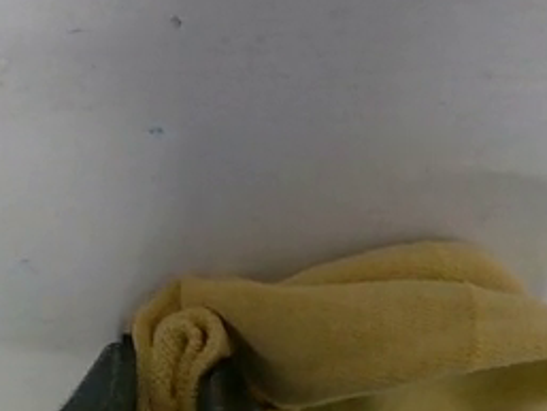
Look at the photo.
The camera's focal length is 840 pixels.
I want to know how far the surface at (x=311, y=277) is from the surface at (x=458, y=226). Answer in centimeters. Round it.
approx. 3 cm

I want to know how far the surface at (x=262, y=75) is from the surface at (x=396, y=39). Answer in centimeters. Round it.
approx. 2 cm

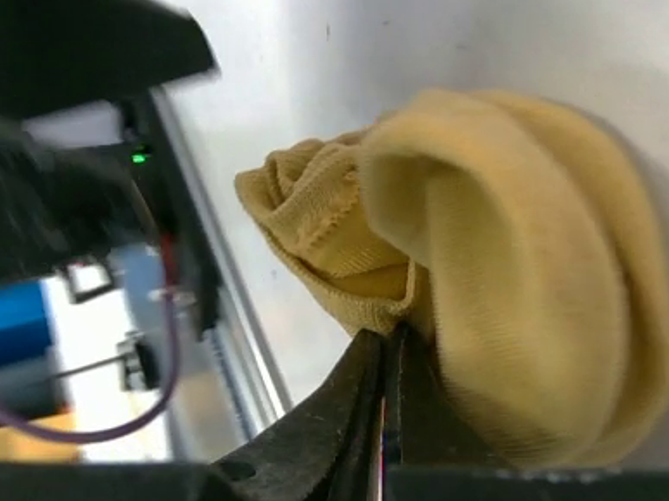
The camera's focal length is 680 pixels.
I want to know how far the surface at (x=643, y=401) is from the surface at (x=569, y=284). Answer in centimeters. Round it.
approx. 2 cm

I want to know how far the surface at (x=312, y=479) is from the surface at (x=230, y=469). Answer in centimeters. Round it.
approx. 1 cm

